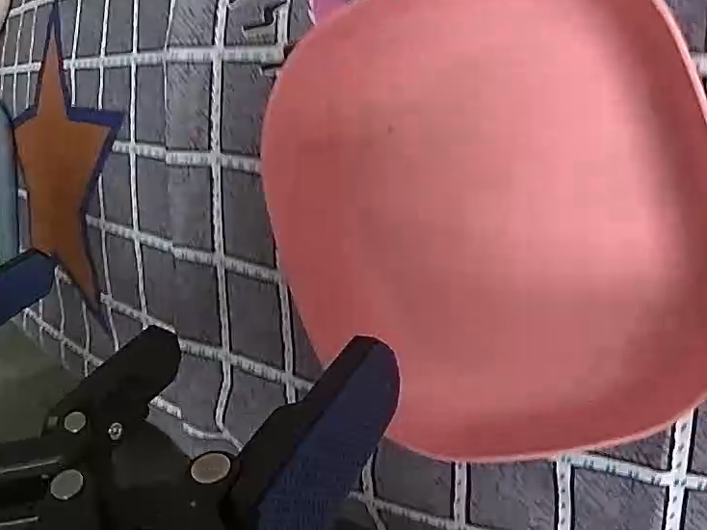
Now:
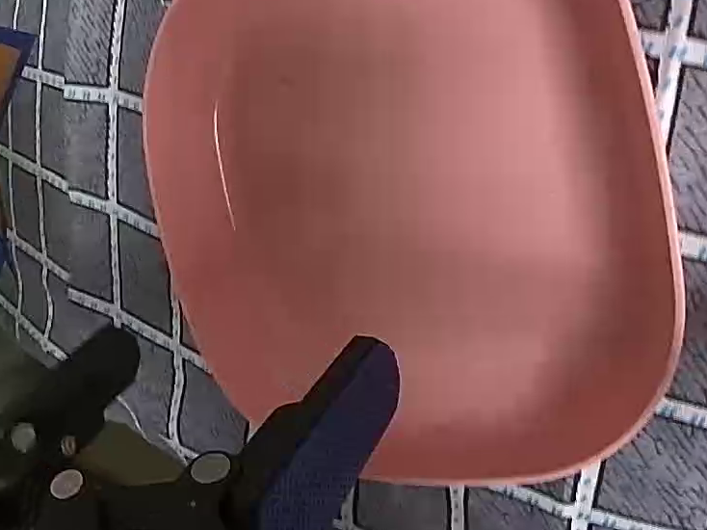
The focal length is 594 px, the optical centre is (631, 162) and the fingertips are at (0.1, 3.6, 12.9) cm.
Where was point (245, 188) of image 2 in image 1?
[357, 228]
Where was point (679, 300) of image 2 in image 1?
out of view
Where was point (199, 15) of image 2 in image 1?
[307, 81]
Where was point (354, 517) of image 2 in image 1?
[467, 514]
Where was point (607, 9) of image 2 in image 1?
[663, 42]
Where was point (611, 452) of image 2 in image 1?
[695, 415]
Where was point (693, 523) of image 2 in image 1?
out of view
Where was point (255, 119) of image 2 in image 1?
[365, 166]
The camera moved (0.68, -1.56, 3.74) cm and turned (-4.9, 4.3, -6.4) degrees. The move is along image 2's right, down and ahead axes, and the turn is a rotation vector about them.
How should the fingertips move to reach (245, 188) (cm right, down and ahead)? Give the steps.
In image 1: (357, 228)
Lens distortion: too large to triangulate
Depth by eye ≈ 17.4 cm
Right of the camera ≈ -13.4 cm
Down from the camera ≈ 0.9 cm
Offset = (right, down, depth) − fingertips = (-13.4, 0.9, 17.4) − (0.1, 3.6, 12.9) = (-13.5, -2.7, 4.5) cm
Between the fingers? no
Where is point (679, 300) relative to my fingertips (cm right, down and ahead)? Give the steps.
In image 1: out of view, so can't triangulate
Depth by eye ≈ 15.5 cm
Right of the camera = (x − centre x) × depth / focal length = (679 − 631) × 15.5 / 594 = 1.3 cm
Down from the camera = (y − centre y) × depth / focal length = (300 − 162) × 15.5 / 594 = 3.6 cm
Offset = (right, down, depth) − fingertips = (1.3, 3.6, 15.5) − (0.1, 3.6, 12.9) = (1.2, 0.0, 2.6) cm
Between the fingers? no
